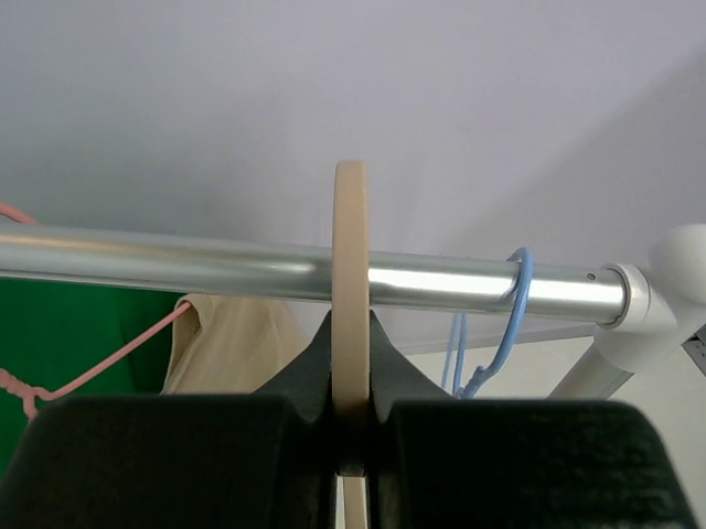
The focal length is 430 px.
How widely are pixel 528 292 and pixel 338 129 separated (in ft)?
1.015

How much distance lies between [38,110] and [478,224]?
463 millimetres

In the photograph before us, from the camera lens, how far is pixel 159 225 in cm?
45.6

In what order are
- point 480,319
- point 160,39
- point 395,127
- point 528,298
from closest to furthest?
point 528,298 < point 160,39 < point 395,127 < point 480,319

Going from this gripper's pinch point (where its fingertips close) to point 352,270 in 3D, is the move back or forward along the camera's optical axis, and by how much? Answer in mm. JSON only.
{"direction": "back", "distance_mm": 62}

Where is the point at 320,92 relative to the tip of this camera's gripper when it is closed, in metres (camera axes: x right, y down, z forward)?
(-0.030, -0.173, 0.230)

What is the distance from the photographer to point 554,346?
0.763 meters

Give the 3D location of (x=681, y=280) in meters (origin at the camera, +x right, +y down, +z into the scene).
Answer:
(0.105, 0.004, 0.138)

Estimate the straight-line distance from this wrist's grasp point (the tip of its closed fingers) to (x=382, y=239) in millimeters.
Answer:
390

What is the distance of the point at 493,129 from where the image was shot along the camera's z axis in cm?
44.2

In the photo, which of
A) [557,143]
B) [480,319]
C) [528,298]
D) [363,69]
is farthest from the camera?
[480,319]

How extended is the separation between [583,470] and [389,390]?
0.170ft

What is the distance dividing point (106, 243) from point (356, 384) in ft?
0.352

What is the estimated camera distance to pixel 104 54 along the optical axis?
32.8cm

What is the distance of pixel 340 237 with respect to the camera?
8.9cm

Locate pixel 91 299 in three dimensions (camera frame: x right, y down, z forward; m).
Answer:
(-0.191, 0.023, 0.308)

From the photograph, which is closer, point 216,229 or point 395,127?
point 395,127

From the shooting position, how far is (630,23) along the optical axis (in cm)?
38.6

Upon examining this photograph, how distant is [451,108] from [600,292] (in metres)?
0.315

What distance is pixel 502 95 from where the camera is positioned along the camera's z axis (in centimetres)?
41.5

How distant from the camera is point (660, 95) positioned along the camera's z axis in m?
0.450

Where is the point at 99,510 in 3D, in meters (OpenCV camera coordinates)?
(-0.018, 0.017, 0.030)

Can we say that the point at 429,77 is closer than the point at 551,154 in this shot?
Yes

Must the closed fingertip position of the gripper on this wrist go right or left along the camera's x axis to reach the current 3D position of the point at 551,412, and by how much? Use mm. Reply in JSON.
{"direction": "right", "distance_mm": 17}

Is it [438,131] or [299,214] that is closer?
[438,131]

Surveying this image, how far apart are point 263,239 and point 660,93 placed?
1.494 feet

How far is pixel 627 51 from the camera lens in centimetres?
40.6
